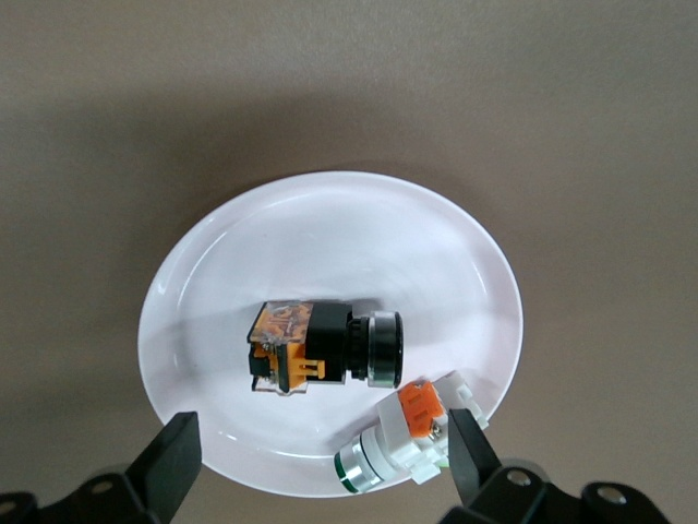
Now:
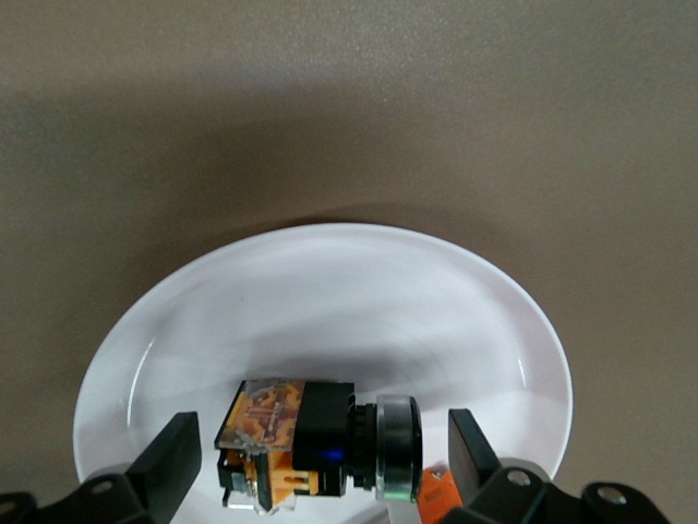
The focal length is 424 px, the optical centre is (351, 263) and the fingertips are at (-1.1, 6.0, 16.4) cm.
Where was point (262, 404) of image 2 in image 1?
[280, 316]
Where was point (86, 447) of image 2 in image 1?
[147, 352]
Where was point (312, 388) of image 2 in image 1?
[319, 306]
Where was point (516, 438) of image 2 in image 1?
[481, 353]
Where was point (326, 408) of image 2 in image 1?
[330, 318]
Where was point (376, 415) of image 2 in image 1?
[369, 323]
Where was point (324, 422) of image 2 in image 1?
[329, 325]
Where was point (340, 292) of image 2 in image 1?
[343, 230]
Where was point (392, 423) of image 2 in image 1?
[380, 328]
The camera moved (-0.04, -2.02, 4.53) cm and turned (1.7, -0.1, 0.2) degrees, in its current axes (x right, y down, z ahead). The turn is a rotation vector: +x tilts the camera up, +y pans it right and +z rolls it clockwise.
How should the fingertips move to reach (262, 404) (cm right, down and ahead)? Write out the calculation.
Same point in image 1: (280, 316)
Lens distortion: small
Corrected for the turn = (280, 316) rotated by (-1.7, 0.1, -0.2) degrees = (281, 329)
Parallax in y = 329 - 404 = -75 px
Pixels from centre = 329 - 263 = 66 px
Depth = (focal length * move down - pixels from centre * move ahead) / parallax = (424 * (-2.02) - 66 * 4.53) / (-75) = (-856.48 - 298.98) / (-75) = -1155.46 / (-75) = 15.4 cm
Right of the camera = (x - centre x) * depth / focal length = (262 - 351) * 15.4 / 424 = -3.2 cm
Down from the camera = (y - centre y) * depth / focal length = (404 - 263) * 15.4 / 424 = 5.1 cm
Offset = (right, down, depth) - fingertips = (-3.2, 5.1, 15.4) - (-1.1, 6.0, 16.4) = (-2.1, -0.9, -1.0) cm
Is that point where the fingertips would close? maybe
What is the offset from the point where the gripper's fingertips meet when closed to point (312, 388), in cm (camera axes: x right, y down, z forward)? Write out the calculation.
Same point in image 1: (319, 306)
Lens distortion: small
Corrected for the turn = (319, 306) rotated by (-1.7, 0.1, -0.2) degrees = (320, 319)
Parallax in y = 319 - 388 = -69 px
Pixels from centre = 319 - 263 = 56 px
Depth = (focal length * move down - pixels from centre * move ahead) / parallax = (424 * (-2.02) - 56 * 4.53) / (-69) = (-856.48 - 253.68) / (-69) = -1110.16 / (-69) = 16.1 cm
Right of the camera = (x - centre x) * depth / focal length = (312 - 351) * 16.1 / 424 = -1.5 cm
Down from the camera = (y - centre y) * depth / focal length = (388 - 263) * 16.1 / 424 = 4.7 cm
Offset = (right, down, depth) - fingertips = (-1.5, 4.7, 16.1) - (-1.1, 6.0, 16.4) = (-0.4, -1.3, -0.3) cm
Is that point where the fingertips would close? maybe
